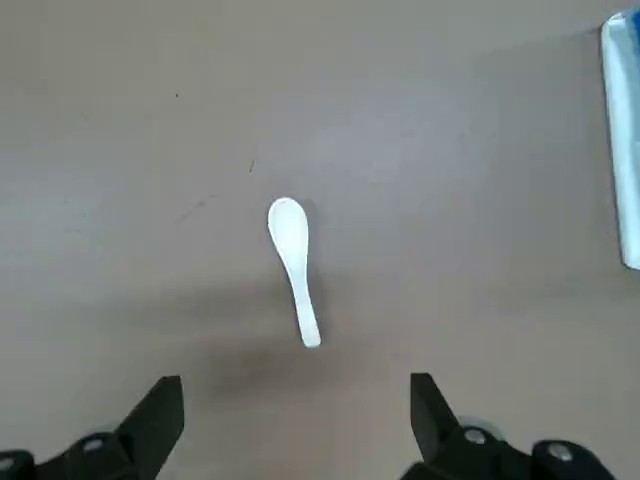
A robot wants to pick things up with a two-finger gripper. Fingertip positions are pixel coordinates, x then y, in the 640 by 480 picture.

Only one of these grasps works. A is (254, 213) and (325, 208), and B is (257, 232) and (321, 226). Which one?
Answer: B

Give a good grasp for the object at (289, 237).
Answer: [[276, 276], [318, 271]]

